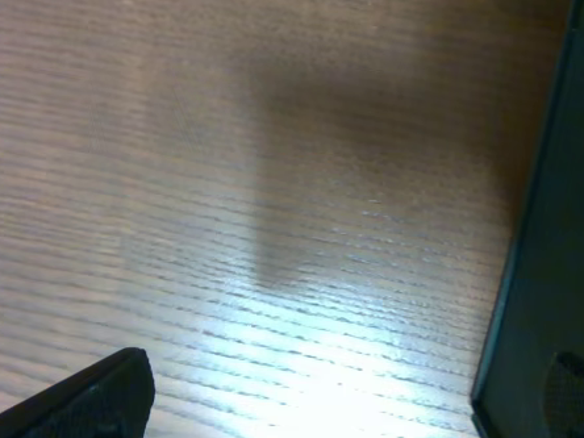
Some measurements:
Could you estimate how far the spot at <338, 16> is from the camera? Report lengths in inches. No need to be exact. About 6 in
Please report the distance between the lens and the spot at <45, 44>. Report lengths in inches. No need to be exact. About 7 in
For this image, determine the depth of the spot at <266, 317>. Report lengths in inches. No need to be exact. About 7 in
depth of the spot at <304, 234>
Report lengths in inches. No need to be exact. About 6 in
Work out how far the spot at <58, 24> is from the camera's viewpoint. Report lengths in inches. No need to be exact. About 7 in
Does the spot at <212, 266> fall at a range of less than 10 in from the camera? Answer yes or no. Yes
